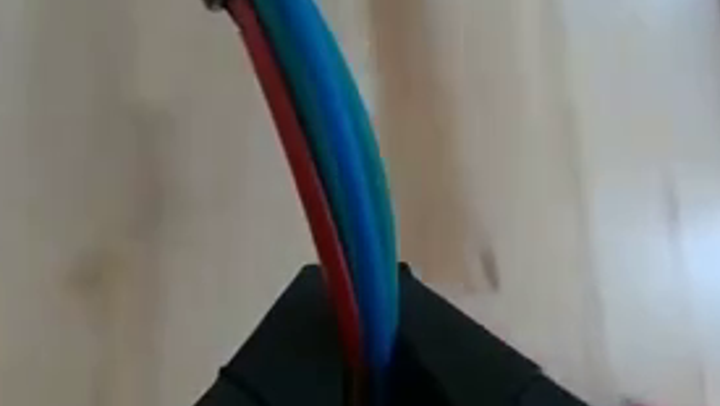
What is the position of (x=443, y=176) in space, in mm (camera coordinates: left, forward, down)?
(-31, 331, -10)

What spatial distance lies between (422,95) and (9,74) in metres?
0.154

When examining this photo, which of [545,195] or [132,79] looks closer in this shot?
[132,79]

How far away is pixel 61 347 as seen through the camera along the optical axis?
0.864 ft

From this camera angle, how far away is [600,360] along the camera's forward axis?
343mm

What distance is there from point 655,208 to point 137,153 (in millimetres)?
217

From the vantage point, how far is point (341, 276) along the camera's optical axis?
0.276ft

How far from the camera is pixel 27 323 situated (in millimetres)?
261

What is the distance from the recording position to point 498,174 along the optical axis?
1.117 ft

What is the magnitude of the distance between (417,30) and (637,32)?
10.9cm

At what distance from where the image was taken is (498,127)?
1.130 ft

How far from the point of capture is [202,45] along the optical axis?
301mm

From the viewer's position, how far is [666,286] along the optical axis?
362 mm

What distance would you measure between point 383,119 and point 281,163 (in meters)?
0.046

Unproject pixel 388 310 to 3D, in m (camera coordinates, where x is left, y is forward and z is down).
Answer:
(-0.003, 0.086, 0.011)

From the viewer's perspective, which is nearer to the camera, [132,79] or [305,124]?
[305,124]

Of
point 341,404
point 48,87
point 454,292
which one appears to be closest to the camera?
point 341,404
